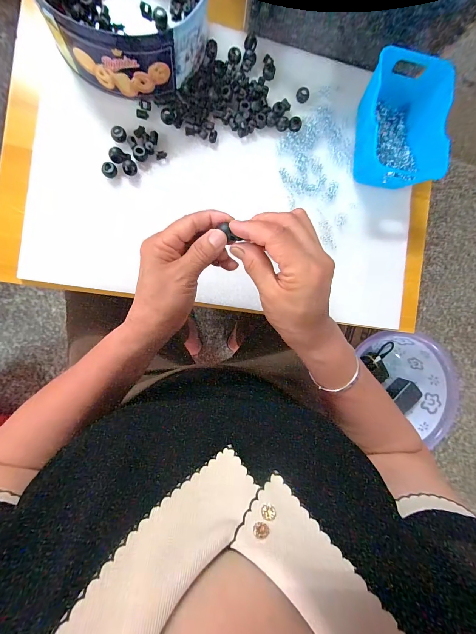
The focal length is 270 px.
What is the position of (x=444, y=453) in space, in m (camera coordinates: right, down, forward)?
(0.765, 0.504, 0.995)

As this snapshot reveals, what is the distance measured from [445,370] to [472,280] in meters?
0.559

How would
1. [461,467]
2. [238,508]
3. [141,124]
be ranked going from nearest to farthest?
[238,508] < [141,124] < [461,467]

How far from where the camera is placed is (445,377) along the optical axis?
25.71 inches

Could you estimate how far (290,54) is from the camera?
0.372 m

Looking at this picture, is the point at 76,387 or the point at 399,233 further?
the point at 399,233

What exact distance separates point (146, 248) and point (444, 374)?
0.745m

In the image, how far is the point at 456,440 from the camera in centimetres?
99.8

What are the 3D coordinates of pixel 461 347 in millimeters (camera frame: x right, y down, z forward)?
(827, 113, 996)

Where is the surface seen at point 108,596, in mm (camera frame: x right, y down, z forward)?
(-63, 135, 130)

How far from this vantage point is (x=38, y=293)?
80.7 cm

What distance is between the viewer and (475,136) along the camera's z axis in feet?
3.386

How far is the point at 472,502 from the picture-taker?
1.011 meters

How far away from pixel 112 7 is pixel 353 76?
33.4cm

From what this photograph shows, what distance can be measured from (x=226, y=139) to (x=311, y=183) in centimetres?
13.0

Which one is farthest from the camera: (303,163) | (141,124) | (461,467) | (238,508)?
(461,467)

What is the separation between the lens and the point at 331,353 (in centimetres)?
25.8

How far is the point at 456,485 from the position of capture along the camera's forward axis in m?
1.006

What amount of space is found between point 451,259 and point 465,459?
753 millimetres

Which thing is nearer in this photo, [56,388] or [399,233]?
[56,388]

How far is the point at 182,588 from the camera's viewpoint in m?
0.138

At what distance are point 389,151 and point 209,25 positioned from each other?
288mm

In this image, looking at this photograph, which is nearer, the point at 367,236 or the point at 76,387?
the point at 76,387
